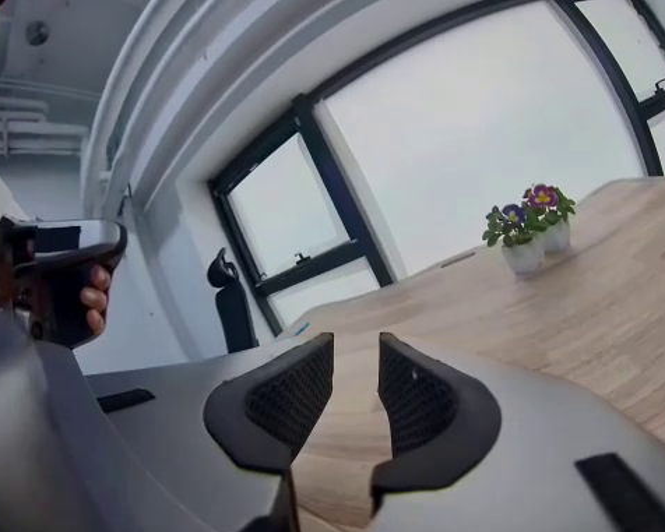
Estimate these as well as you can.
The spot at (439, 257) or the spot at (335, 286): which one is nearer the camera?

the spot at (439, 257)

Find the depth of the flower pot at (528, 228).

around 29.2 cm

